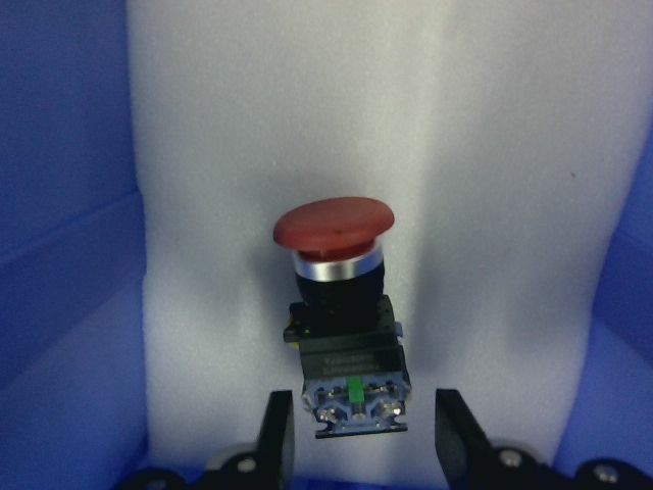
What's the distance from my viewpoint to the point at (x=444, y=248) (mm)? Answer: 175 mm
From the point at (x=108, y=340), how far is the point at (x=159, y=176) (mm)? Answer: 61 mm
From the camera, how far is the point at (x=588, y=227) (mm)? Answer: 169 mm
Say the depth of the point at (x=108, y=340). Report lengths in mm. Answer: 166 mm
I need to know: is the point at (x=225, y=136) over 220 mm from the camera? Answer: no
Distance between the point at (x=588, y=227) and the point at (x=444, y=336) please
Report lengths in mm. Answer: 66 mm
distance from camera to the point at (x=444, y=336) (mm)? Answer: 186 mm
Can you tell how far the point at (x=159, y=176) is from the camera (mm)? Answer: 172 mm
